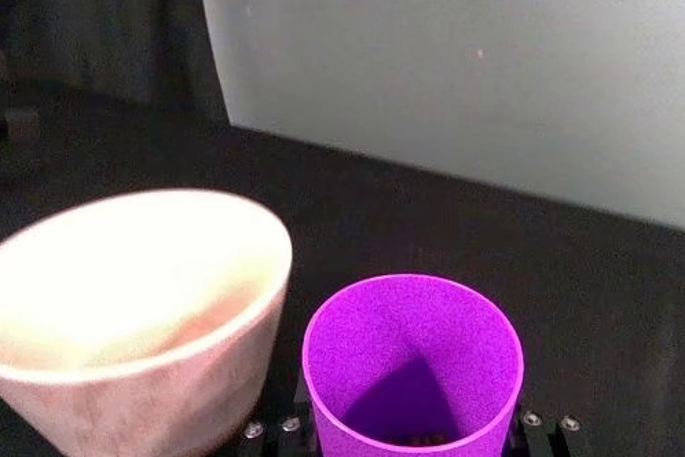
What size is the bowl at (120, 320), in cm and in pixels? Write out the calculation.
Real size ≈ 13.0 cm
Edges: (29, 422), (250, 201)
Size in pixels = √((250 - 29)² + (422 - 201)²) = 313 px
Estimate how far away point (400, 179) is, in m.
0.46
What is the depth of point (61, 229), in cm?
26.4
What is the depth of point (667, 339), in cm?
29.4
